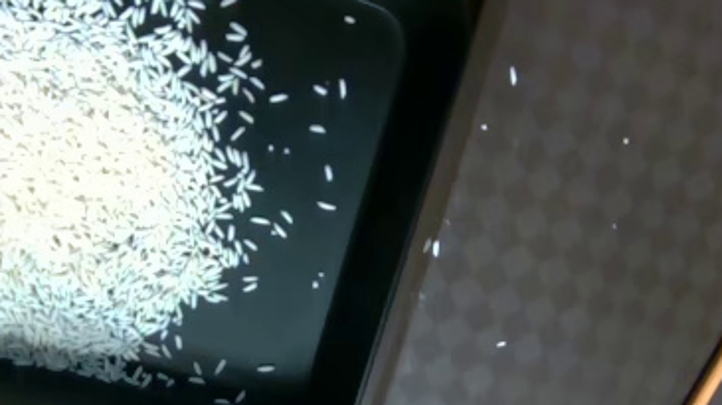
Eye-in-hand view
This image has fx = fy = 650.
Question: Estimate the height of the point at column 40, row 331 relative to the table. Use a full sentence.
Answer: The point at column 40, row 331 is 0.0 centimeters above the table.

